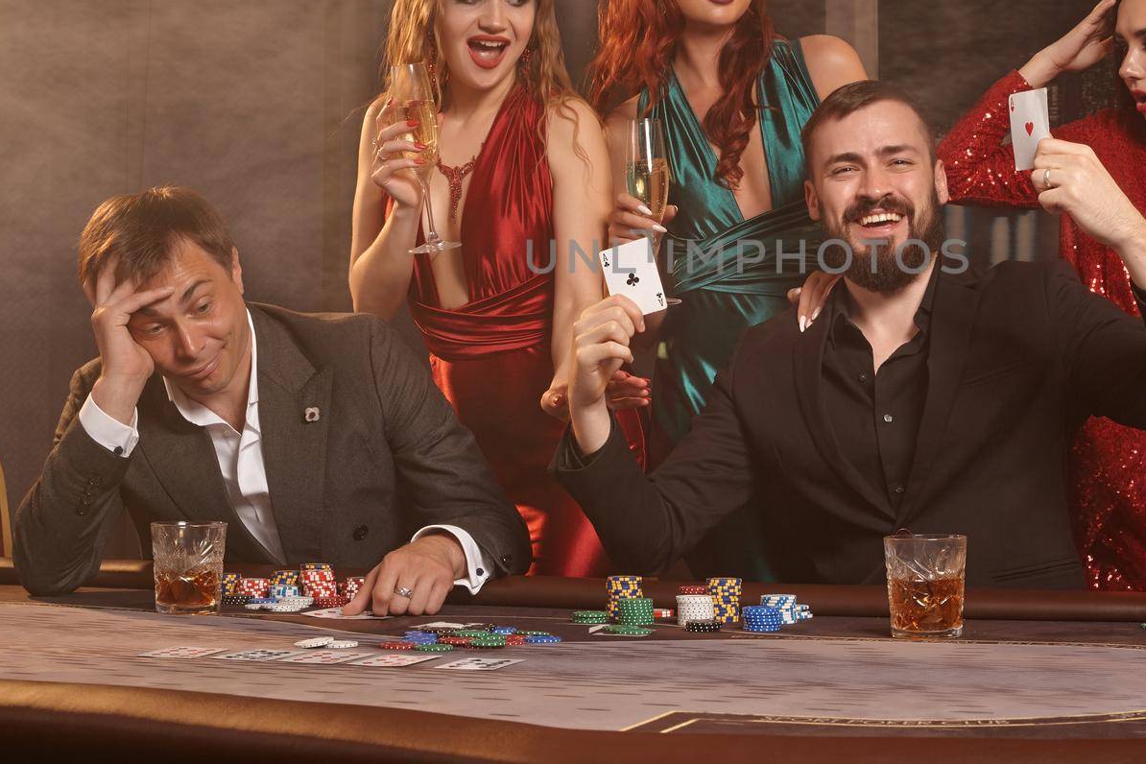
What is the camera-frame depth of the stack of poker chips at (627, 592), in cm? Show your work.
Edges: (629, 574), (629, 622)
Physical size across the view ≈ 5.4 cm
Apparent size = 622 - 574 = 48 px
Focal length ≈ 1490 px
Depth = focal length · physical size / apparent size = 1490 · 5.4 / 48 = 167.6 cm
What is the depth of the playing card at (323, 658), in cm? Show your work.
Edges: (285, 661), (371, 654)
Physical size across the view ≈ 7.5 cm
Apparent size = √((371 - 285)² + (661 - 654)²) = 86 px
Depth = focal length · physical size / apparent size = 1490 · 7.5 / 86 = 129.9 cm
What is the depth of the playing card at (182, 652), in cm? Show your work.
Edges: (143, 651), (217, 653)
Physical size across the view ≈ 6.8 cm
Apparent size = √((217 - 143)² + (653 - 651)²) = 74 px
Depth = focal length · physical size / apparent size = 1490 · 6.8 / 74 = 136.9 cm
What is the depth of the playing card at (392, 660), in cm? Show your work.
Edges: (354, 660), (430, 659)
Physical size across the view ≈ 6.5 cm
Apparent size = √((430 - 354)² + (660 - 659)²) = 76 px
Depth = focal length · physical size / apparent size = 1490 · 6.5 / 76 = 127.4 cm
